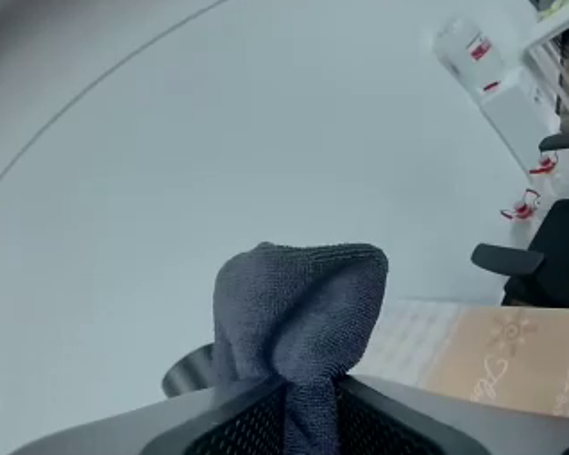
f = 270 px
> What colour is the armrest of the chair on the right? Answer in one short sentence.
The armrest is black.
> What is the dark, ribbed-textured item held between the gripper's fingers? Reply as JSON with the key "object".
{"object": "cloth"}
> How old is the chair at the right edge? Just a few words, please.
Can't tell from the photo.
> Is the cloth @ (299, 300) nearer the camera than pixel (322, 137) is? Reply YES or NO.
YES
